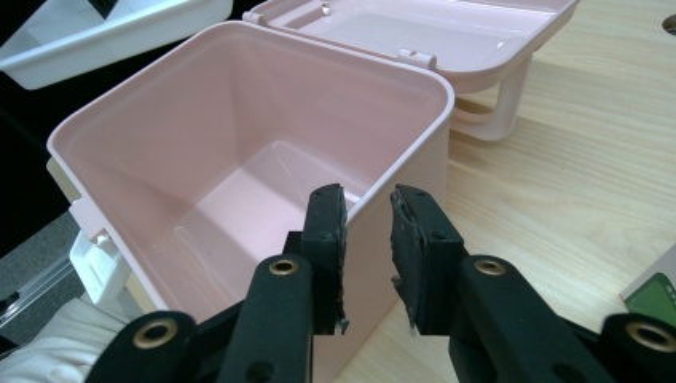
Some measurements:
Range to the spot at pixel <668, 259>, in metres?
0.161 metres
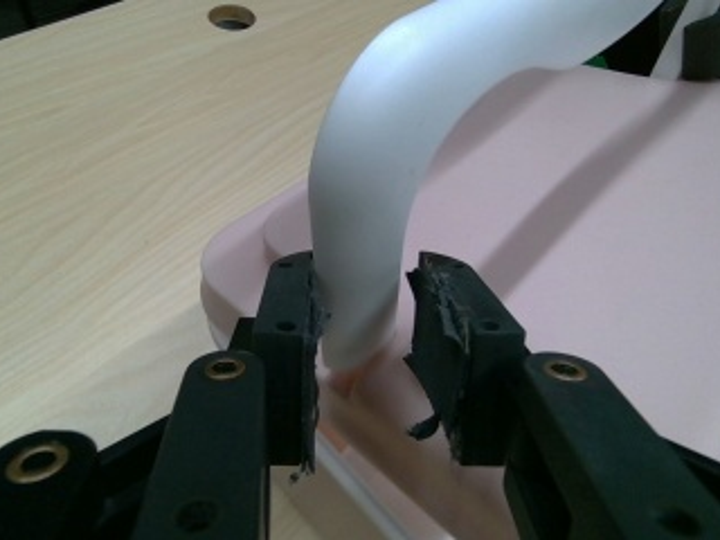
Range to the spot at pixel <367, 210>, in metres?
0.086 metres
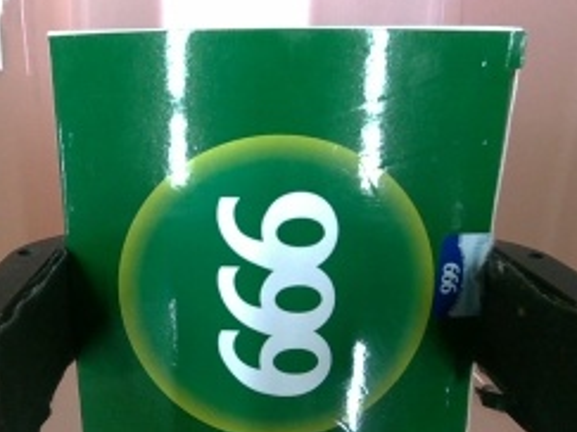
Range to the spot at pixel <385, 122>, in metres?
0.081 metres
